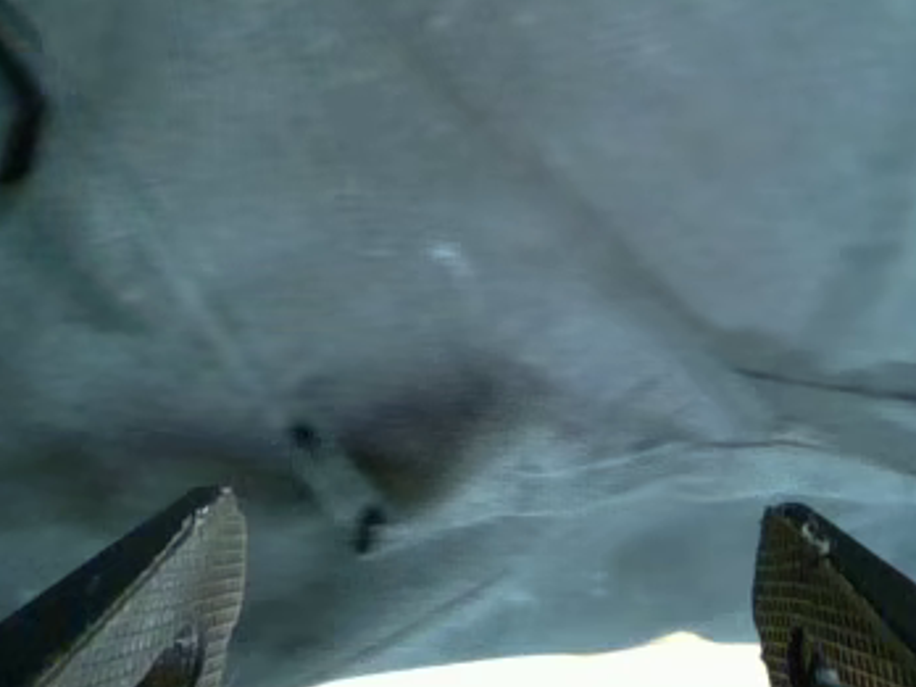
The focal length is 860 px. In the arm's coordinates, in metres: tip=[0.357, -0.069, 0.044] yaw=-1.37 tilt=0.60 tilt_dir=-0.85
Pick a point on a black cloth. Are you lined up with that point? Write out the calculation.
Black cloth: at (535, 156)
Spot straight below the gripper: (325, 381)
Offset right in the picture ≈ 0.041 m
Offset up in the picture ≈ 0.037 m
Picture right, in the arm's axes = (cos(yaw), sin(yaw)) = (cos(-1.37), sin(-1.37)) = (0.199, -0.980)
Picture up, in the arm's axes = (-sin(yaw), cos(yaw)) = (0.980, 0.199)
Move = offset right × picture right + offset up × picture up = 0.041 × (0.199, -0.980) + 0.037 × (0.980, 0.199) = (0.044, -0.033) m
Target = tip + move = (0.357, -0.069) + (0.044, -0.033) = (0.401, -0.102) m
Length of the move = √(0.044² + (-0.033)²) = 0.055 m
Lined up (within 0.02 m)? 0.055 ≥ 0.02, so no
